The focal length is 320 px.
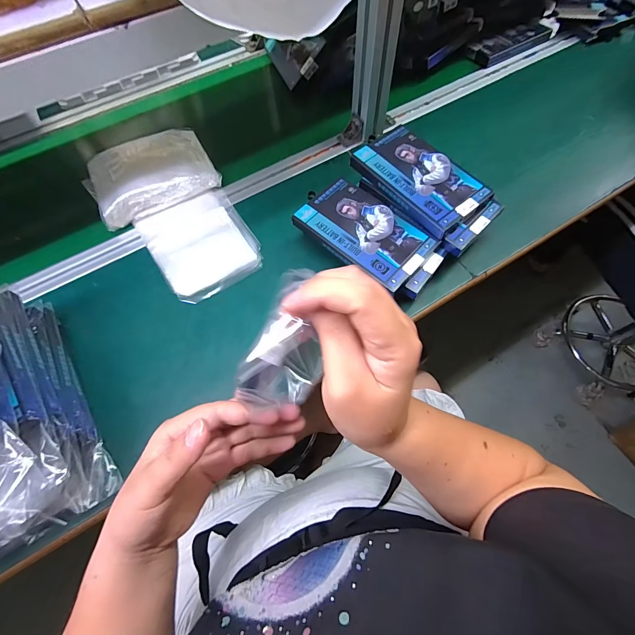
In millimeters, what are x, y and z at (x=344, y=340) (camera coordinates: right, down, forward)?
(14, 12, 174)

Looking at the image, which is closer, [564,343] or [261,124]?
[261,124]

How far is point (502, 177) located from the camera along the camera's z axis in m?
0.523

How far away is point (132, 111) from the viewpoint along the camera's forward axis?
2.149 feet

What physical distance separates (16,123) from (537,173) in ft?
2.975

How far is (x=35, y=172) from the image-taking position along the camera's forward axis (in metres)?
0.607

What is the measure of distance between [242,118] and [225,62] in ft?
0.503

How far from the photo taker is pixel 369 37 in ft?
1.374

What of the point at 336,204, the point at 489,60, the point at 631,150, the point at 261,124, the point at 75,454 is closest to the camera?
the point at 75,454

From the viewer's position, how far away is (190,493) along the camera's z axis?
24.6 cm

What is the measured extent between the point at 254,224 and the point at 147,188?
0.152 metres

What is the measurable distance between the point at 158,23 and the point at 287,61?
0.346 metres

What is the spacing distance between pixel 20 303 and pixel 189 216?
231 millimetres

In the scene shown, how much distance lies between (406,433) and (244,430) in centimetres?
13.3

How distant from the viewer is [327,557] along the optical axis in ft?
0.694

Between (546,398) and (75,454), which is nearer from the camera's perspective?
(75,454)

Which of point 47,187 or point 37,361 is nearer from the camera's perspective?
point 37,361

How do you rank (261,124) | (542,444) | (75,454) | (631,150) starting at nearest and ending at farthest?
1. (75,454)
2. (631,150)
3. (261,124)
4. (542,444)

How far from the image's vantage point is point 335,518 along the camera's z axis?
1.079 ft

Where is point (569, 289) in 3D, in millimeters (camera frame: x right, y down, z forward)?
(906, -99, 1161)

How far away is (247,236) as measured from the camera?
0.461 meters

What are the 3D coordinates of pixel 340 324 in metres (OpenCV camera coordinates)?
(0.013, 0.004, 0.175)

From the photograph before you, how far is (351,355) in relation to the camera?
172mm
